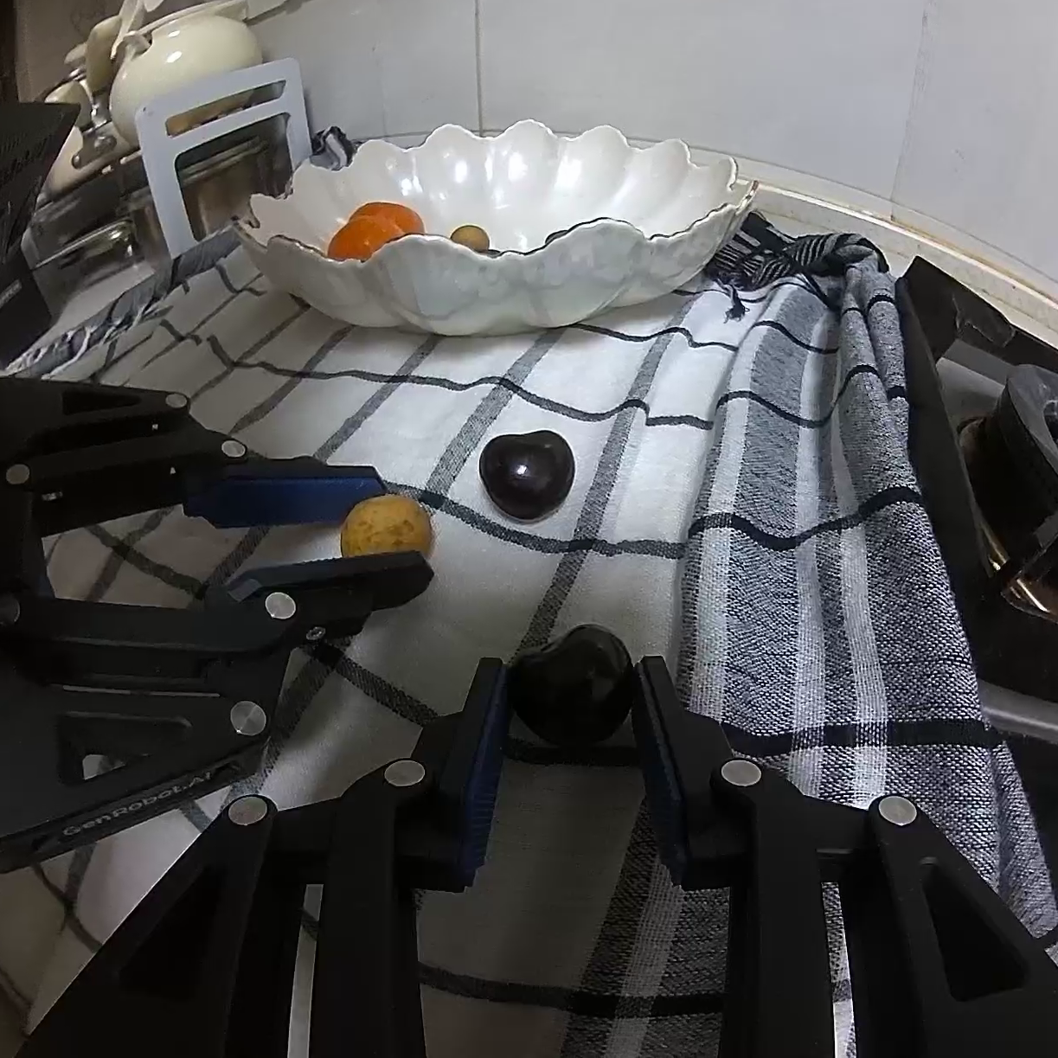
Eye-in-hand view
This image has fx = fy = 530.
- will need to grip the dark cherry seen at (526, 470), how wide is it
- The physical width of the dark cherry seen at (526, 470) comes out to 28 mm.
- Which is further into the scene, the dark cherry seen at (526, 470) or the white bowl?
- Of the dark cherry seen at (526, 470) and the white bowl, the camera is farther from the white bowl.
